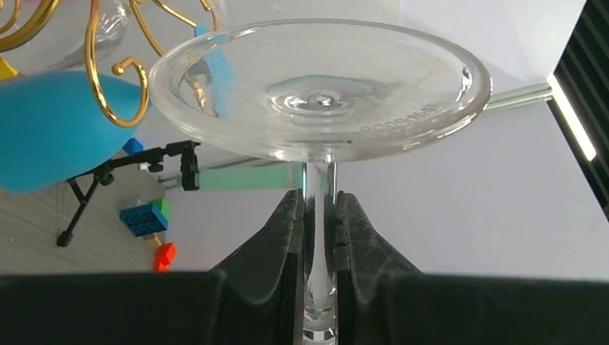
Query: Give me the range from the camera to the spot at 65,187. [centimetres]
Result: Approximately 70.0 centimetres.
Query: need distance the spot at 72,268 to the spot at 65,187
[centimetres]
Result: Approximately 12.3 centimetres.
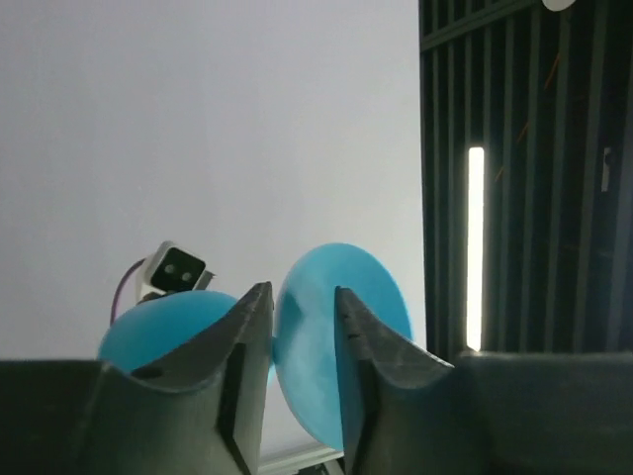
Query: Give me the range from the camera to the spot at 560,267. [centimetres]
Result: Approximately 192.4 centimetres.
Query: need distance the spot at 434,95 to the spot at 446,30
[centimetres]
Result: Approximately 35.7 centimetres.
